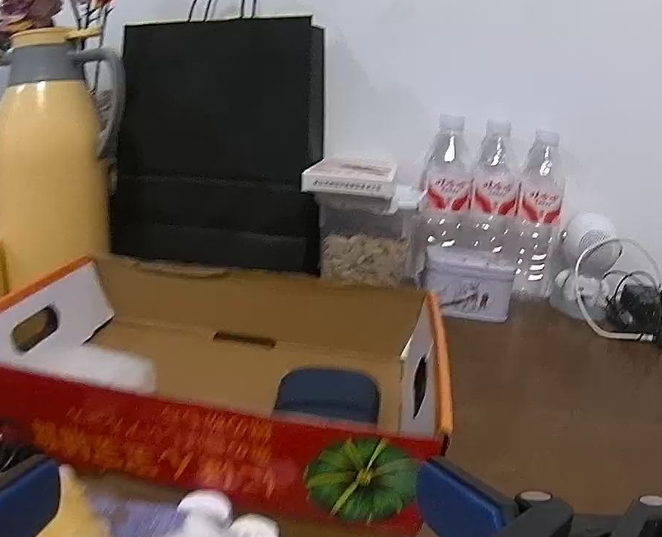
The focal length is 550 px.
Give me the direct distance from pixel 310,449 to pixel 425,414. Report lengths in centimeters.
8.7 cm
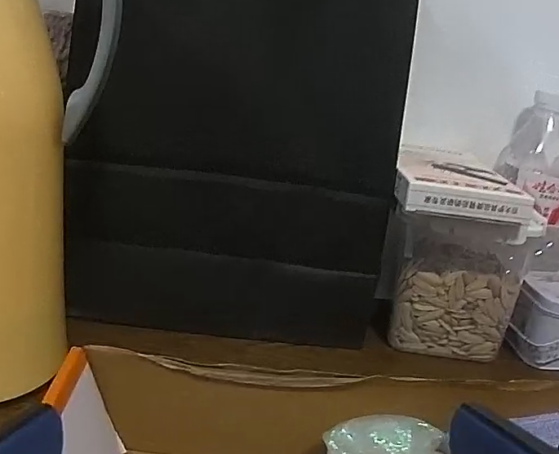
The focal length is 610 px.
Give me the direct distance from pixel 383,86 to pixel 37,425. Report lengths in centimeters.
36.7 cm
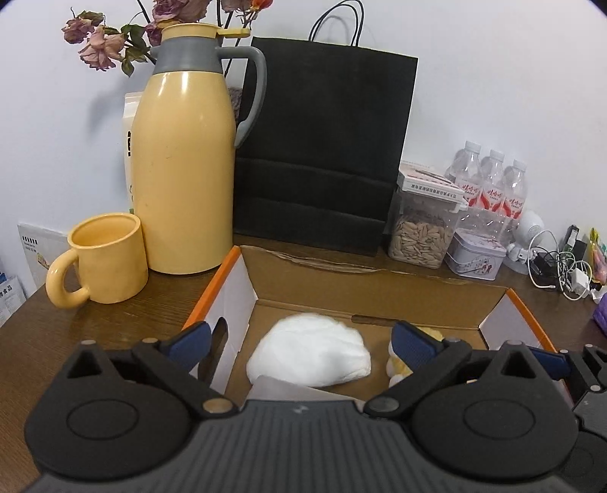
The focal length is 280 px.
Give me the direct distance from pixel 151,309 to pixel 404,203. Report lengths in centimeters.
38.1 cm
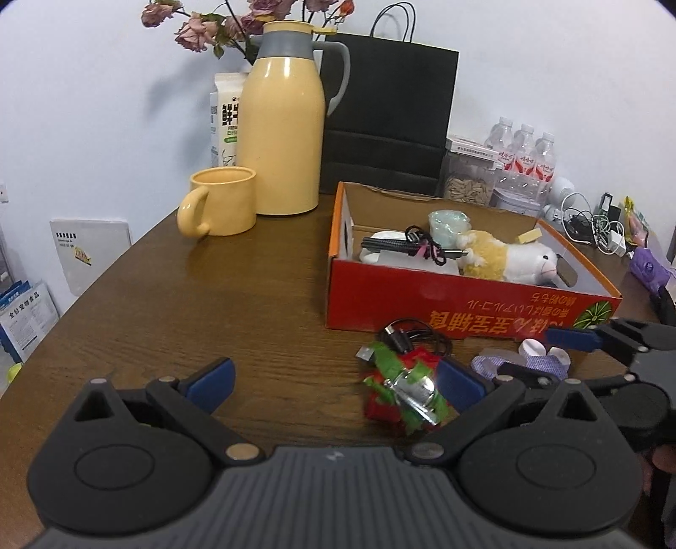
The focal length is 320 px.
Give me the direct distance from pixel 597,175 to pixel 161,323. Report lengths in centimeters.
102.2 cm
